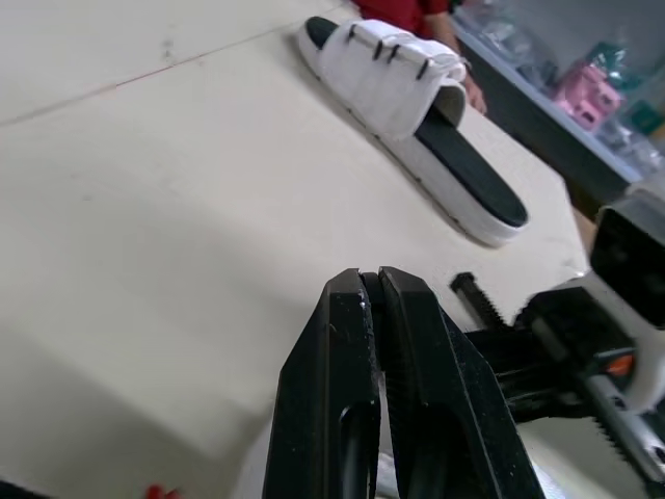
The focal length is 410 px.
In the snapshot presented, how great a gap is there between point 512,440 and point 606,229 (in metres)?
0.149

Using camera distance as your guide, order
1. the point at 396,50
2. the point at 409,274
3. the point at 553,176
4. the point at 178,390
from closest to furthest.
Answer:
the point at 409,274
the point at 178,390
the point at 396,50
the point at 553,176

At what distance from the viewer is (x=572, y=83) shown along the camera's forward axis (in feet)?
4.286

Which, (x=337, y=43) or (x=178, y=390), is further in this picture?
(x=337, y=43)

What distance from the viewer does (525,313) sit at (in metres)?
0.198

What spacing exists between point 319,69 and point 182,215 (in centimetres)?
22.1

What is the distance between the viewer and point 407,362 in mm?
64

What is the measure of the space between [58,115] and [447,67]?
0.873 feet

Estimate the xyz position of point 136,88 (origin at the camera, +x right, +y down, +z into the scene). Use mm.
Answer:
(-115, -94, 235)

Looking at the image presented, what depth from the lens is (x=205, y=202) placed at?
20.6 cm

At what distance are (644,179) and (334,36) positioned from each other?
26.5cm

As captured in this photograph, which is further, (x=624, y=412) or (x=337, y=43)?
(x=337, y=43)

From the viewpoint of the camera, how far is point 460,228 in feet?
1.111

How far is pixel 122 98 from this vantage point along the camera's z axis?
224 mm

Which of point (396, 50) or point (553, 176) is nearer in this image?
point (396, 50)

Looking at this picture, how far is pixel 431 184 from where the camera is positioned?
33.7cm

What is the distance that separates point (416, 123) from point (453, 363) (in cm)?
29.5

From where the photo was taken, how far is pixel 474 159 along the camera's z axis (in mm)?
369

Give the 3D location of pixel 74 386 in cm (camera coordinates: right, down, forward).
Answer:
(-8.2, 4.2, 12.7)

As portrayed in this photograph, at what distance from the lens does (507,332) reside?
0.639ft

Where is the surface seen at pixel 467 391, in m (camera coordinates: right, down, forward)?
(0.020, 0.021, 0.061)

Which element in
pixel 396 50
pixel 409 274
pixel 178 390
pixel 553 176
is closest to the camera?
pixel 409 274
